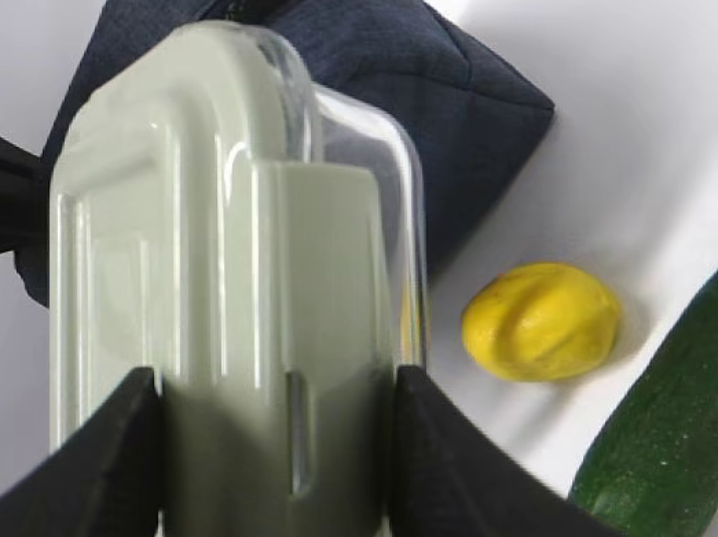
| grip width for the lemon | 3 in. |
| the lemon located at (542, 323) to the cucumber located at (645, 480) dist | 3 in. |
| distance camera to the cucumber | 10 in. |
